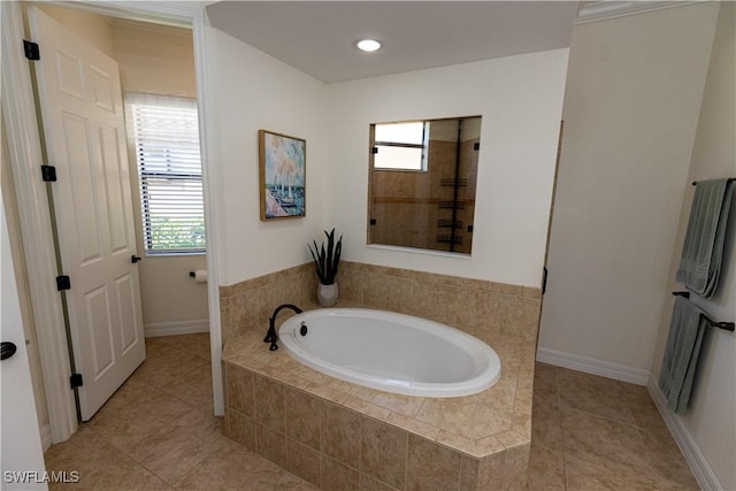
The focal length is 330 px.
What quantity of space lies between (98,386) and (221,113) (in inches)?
77.2

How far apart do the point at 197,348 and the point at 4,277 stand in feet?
7.92

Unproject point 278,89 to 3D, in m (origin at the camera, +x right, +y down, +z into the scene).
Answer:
(-0.62, -1.09, 2.29)

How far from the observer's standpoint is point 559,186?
275 cm

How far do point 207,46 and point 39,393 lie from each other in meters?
2.15

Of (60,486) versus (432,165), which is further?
(432,165)

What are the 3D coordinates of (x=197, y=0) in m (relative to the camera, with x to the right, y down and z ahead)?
(-0.87, -1.25, 1.68)

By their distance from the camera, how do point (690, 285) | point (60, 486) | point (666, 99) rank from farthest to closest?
point (666, 99) > point (690, 285) > point (60, 486)

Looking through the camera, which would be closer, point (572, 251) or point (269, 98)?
point (269, 98)

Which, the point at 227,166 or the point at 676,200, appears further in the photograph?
the point at 676,200

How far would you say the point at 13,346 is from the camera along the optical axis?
36.8 inches

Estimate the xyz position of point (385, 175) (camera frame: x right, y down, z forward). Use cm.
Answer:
(15, -60, 281)

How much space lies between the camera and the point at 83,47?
203 cm

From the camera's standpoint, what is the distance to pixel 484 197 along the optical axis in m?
2.30

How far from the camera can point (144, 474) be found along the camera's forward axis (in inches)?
68.4

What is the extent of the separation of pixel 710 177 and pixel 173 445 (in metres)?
3.68

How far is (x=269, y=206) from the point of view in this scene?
7.54ft

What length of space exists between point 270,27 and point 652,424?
11.3 feet

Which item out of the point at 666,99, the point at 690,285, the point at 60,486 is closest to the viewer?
the point at 60,486

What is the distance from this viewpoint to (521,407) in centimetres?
157

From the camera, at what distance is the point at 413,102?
244 centimetres

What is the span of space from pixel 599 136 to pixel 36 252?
12.4 ft

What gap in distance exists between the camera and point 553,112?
6.67 ft
